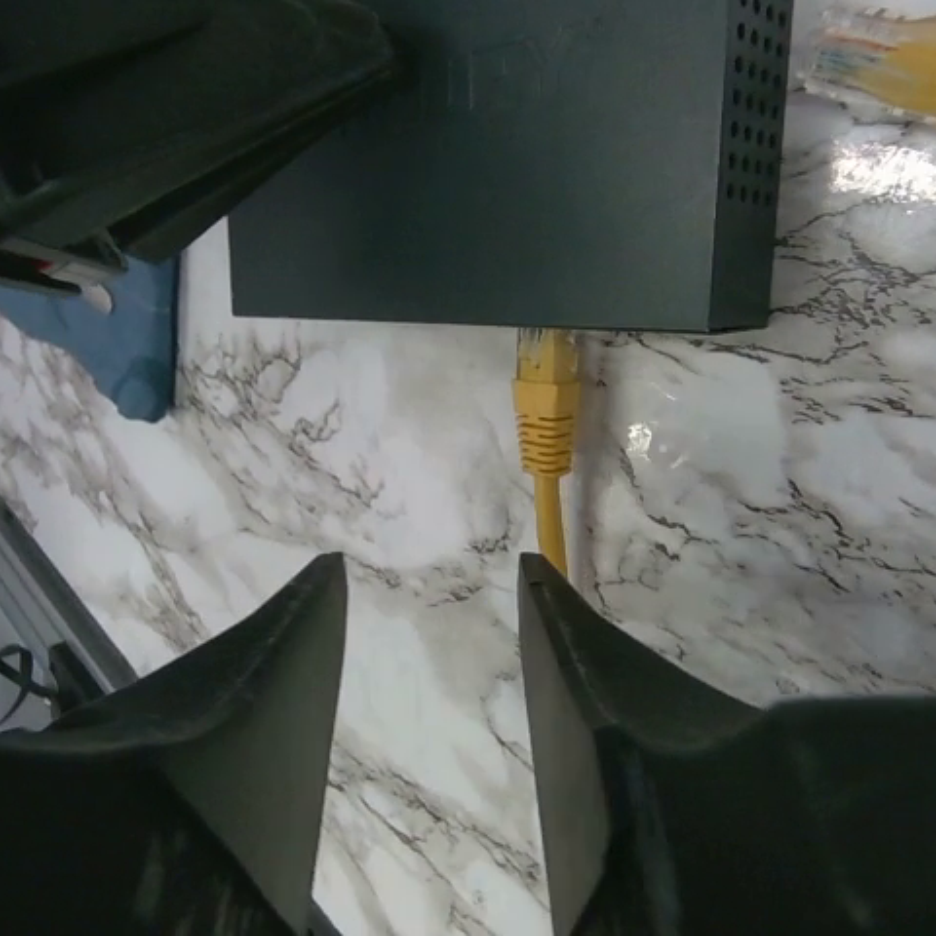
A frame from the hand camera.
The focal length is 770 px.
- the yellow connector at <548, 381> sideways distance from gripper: right 0.025 m
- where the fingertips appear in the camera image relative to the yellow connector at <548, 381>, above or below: below
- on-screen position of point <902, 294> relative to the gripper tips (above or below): above
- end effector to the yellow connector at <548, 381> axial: 0.042 m
